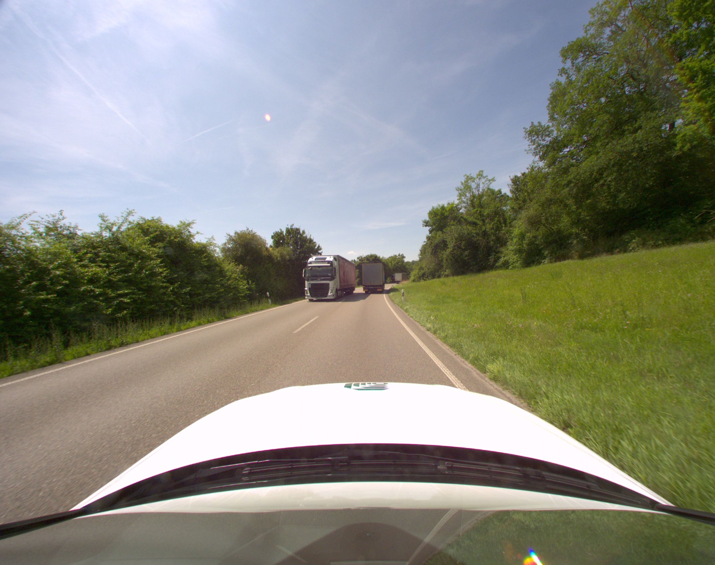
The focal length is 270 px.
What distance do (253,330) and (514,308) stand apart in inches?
351

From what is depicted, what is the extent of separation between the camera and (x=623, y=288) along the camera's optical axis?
8.06 m

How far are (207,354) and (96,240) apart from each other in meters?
7.97

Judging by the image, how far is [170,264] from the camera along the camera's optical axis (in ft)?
43.5

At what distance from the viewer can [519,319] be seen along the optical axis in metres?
8.00

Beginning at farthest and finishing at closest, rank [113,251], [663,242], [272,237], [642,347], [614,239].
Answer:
[272,237] > [614,239] > [663,242] > [113,251] > [642,347]

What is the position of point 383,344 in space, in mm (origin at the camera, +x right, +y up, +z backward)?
(523, -1529, -6536)

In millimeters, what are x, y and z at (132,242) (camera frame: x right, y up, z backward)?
(-9348, 1543, -10864)

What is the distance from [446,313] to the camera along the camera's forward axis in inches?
457

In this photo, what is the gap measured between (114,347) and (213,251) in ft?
34.1

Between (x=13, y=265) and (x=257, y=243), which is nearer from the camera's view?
(x=13, y=265)

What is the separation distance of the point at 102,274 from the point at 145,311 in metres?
1.94

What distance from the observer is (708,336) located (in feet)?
13.2

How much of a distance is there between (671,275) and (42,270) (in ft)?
56.9

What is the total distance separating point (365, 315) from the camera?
40.9 ft

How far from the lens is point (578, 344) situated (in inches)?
212

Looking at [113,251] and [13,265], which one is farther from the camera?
[113,251]

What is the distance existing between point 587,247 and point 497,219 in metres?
15.7

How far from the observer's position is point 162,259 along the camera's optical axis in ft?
41.1

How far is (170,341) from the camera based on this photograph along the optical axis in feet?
24.8

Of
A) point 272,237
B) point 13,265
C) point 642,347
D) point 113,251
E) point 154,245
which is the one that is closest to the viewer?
point 642,347

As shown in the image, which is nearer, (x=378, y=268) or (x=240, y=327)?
(x=240, y=327)

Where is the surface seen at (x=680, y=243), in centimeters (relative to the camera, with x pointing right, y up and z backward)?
(1876, 219, -1578)
